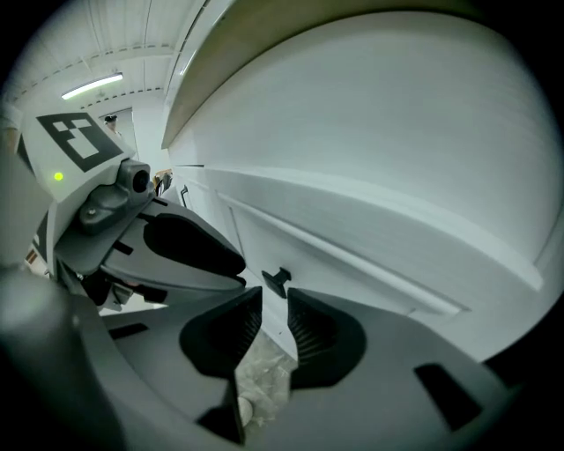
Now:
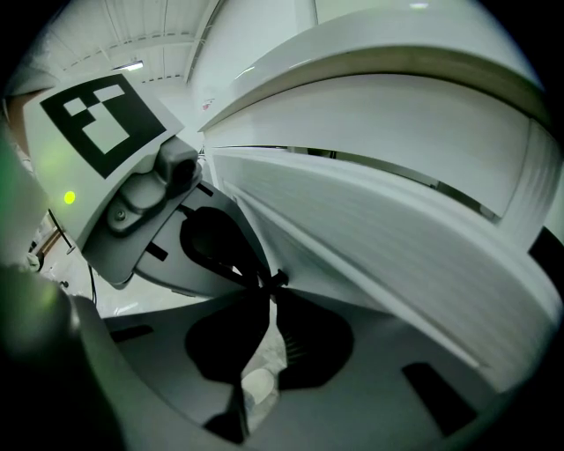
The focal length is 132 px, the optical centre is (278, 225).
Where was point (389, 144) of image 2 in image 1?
[310, 143]
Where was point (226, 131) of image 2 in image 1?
[178, 149]
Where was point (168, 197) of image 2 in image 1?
moved
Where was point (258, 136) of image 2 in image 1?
[194, 155]
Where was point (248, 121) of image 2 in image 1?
[187, 138]
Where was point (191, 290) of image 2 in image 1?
on the gripper
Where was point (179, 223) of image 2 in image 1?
moved
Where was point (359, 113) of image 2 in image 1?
[262, 105]
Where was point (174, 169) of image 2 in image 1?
moved
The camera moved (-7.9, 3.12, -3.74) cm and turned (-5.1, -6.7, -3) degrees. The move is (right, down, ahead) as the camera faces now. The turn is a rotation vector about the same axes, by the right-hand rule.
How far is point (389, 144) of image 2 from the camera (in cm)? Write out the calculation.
Match in image 1: (310, 143)
Lens distortion: too large to triangulate
Depth by eye ≈ 9.1 cm
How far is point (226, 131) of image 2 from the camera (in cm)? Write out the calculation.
Match in image 1: (178, 149)
Lens distortion: too large to triangulate
Depth by eye ≈ 34.5 cm
